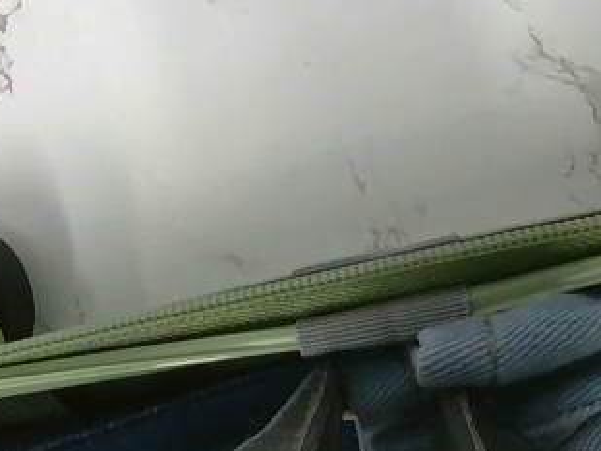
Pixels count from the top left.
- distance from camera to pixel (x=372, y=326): 14cm
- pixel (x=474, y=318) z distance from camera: 13cm
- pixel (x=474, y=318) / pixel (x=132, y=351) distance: 7cm
